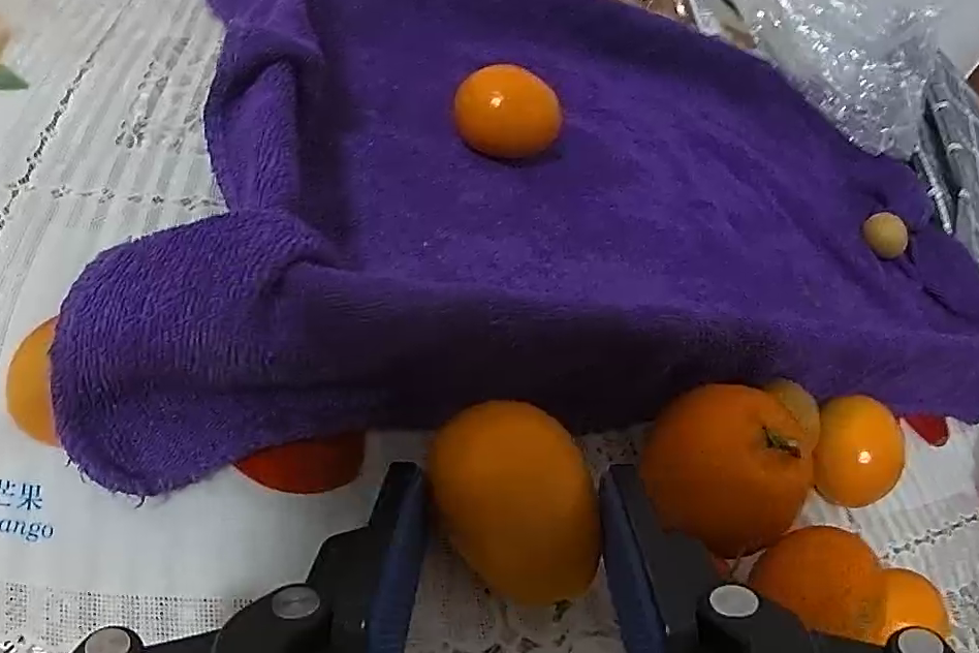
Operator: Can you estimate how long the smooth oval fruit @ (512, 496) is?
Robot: 4 cm.
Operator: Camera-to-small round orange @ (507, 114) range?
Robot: 19 cm.
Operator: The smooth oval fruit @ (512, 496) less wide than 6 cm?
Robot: Yes.
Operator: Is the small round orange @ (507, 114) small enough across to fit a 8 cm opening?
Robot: Yes.
